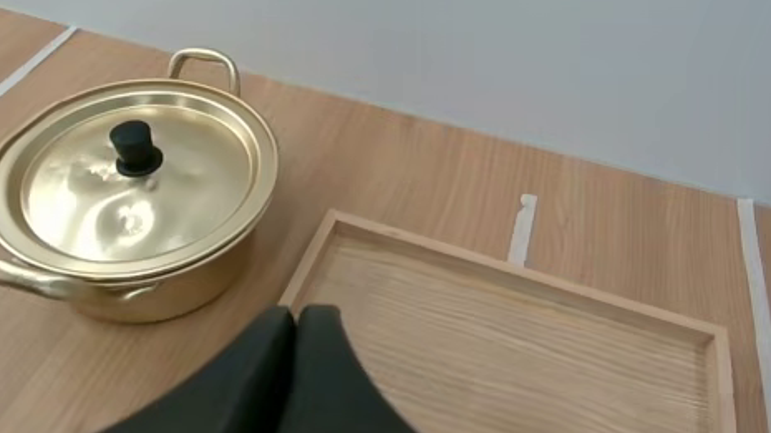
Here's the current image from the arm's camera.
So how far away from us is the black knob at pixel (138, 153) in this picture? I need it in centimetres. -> 36.8
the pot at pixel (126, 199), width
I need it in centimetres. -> 15.8
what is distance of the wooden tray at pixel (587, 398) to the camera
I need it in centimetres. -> 36.3
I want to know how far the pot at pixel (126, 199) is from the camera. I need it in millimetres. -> 361
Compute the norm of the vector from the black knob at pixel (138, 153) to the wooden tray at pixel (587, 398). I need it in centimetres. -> 29.2
